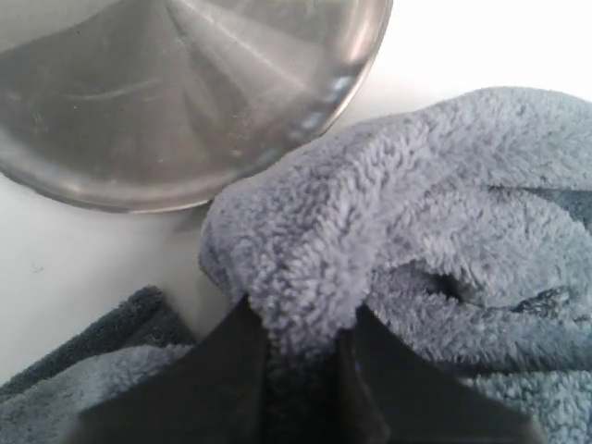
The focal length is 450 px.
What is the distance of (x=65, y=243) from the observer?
243mm

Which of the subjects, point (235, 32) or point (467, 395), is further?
point (235, 32)

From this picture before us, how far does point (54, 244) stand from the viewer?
0.798ft

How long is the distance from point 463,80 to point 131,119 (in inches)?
6.86

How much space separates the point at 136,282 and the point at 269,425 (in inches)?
6.68

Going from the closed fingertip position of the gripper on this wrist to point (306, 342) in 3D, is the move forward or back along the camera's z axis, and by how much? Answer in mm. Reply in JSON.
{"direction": "back", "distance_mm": 31}

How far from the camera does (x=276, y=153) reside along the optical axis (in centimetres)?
23.5

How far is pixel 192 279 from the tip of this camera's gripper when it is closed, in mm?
130

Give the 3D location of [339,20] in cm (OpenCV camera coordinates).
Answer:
(2.3, -9.5, 24.0)

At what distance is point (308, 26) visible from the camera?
0.789 ft

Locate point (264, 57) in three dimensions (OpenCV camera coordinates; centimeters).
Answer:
(-1.6, -7.7, 24.1)

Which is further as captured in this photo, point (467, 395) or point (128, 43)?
point (128, 43)

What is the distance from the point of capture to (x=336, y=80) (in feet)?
0.782

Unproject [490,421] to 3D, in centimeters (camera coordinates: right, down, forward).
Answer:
(2.3, 2.6, 5.4)

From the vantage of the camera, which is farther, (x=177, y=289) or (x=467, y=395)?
(x=177, y=289)

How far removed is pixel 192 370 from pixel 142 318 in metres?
0.172

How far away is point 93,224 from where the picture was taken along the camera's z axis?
0.243 m

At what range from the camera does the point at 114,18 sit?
24.7cm

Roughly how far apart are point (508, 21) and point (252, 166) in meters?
0.151

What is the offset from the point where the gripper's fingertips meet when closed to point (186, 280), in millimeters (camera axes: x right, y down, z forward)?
(-58, 7, 118)

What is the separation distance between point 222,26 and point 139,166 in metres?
0.087

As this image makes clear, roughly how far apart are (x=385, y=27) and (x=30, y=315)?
24.0cm

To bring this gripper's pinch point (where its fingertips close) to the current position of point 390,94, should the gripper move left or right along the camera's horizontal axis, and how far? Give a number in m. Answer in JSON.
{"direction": "right", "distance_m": 0.048}

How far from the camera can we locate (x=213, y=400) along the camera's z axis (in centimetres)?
6.0

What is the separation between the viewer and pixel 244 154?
23.6cm
